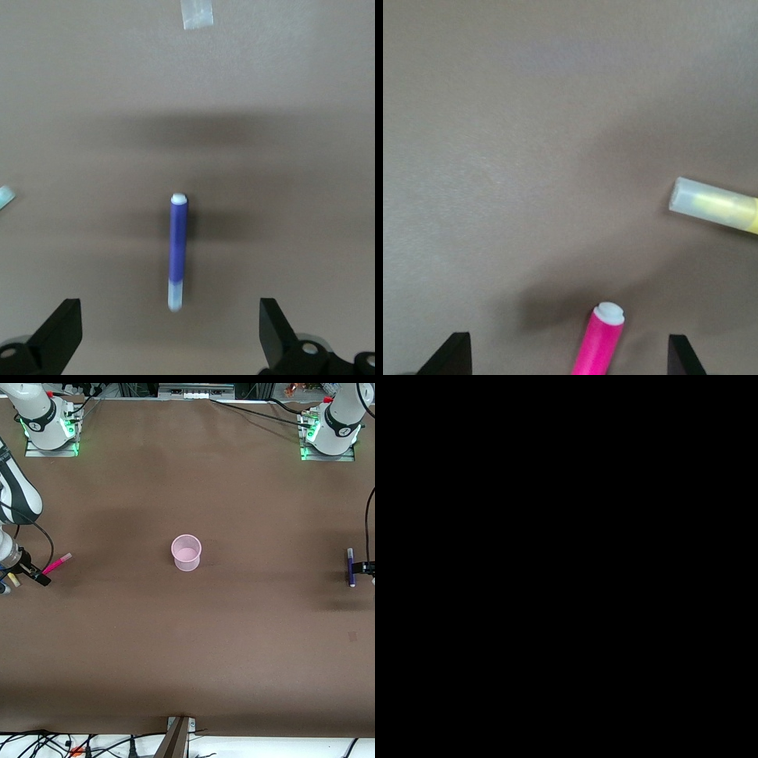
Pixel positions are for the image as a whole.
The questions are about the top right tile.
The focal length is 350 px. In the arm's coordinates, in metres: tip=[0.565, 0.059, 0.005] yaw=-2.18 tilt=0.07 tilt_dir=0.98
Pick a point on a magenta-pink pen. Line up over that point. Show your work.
Magenta-pink pen: pixel (591, 369)
Spot straight below the gripper: (576, 330)
Gap right in the image ~ 0.009 m
Gap up in the image ~ -0.016 m
Image right, in the arm's axes = (cos(yaw), sin(yaw)) = (cos(-2.18), sin(-2.18)) = (-0.572, -0.820)
Image up, in the arm's axes = (-sin(yaw), cos(yaw)) = (0.820, -0.572)
Move = gap right * image right + gap up * image up = 0.009 * (-0.572, -0.820) + (-0.016) * (0.820, -0.572) = (-0.018, 0.002) m
Goal = tip + move = (0.565, 0.059) + (-0.018, 0.002) = (0.547, 0.061) m
Length of the move = sqrt((-0.018)**2 + 0.002**2) = 0.018 m
Already lined up (within 0.02 m)? 0.018 < 0.02, so yes
